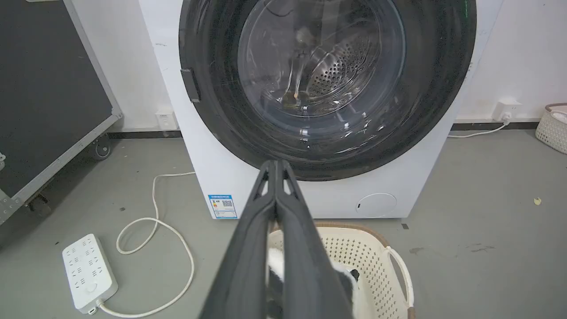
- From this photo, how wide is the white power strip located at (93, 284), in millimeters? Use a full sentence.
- Side to side, the width of the white power strip located at (93, 284) is about 105 mm.
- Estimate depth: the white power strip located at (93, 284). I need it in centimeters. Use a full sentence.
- The estimated depth of the white power strip located at (93, 284) from the camera is 54.0 cm.
